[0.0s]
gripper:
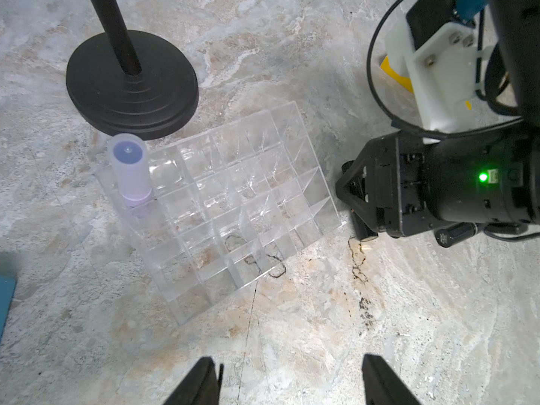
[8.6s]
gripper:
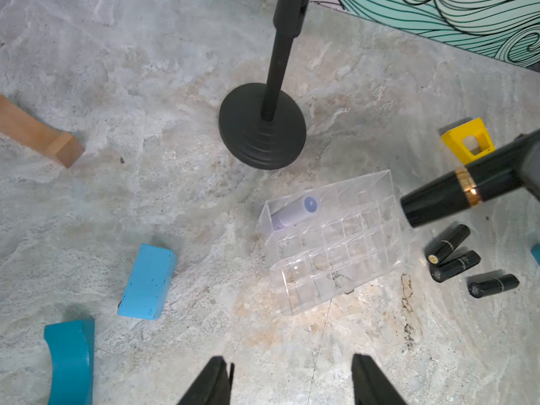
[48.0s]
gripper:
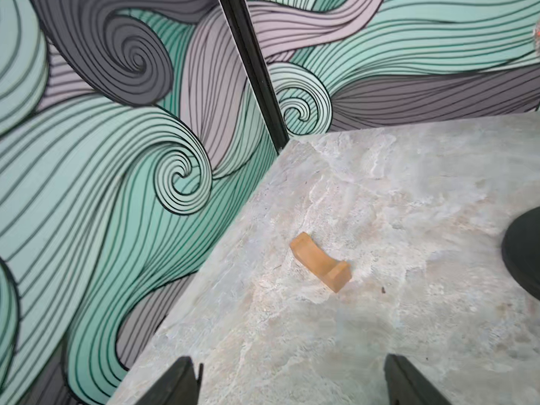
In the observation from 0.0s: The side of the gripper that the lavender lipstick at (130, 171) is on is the left.
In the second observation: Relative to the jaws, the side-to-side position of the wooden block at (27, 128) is 25 cm to the left.
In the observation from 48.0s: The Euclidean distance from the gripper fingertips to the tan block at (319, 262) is 20 cm.
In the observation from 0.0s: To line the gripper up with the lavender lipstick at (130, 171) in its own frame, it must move 5 cm up.
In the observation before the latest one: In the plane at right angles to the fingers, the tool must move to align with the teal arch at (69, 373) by 18 cm to the left and 10 cm down.
